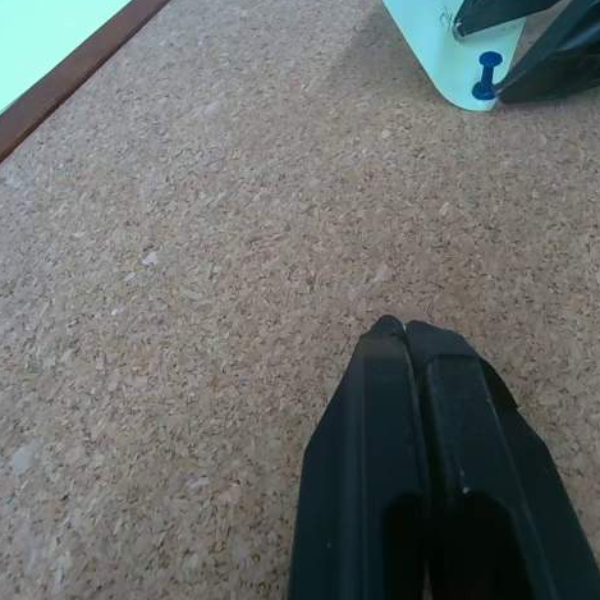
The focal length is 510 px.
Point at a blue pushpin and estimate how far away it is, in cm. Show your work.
Pixel: (491, 59)
Opposite edges: (483, 98), (491, 52)
Apparent size = sqrt((491 - 483)^2 + (98 - 52)^2) = 47 px
Actual size: about 1.3 cm
Distance from the camera = focal length * actual size / apparent size = 510 * 1.3 / 47 = 14.1 cm
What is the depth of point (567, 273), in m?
0.112
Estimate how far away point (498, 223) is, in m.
0.123
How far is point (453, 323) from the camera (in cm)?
10.8
